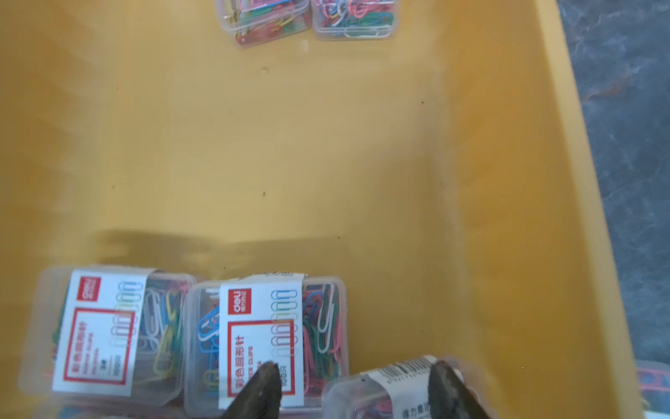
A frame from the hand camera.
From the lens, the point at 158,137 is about 17.5cm away.
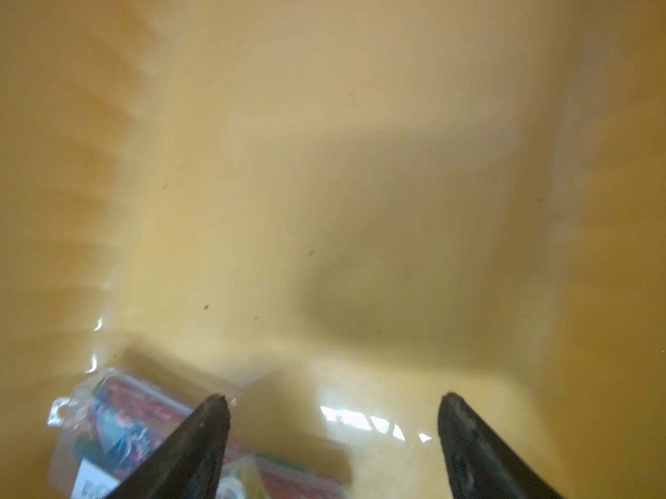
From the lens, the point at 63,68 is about 11.7cm away.
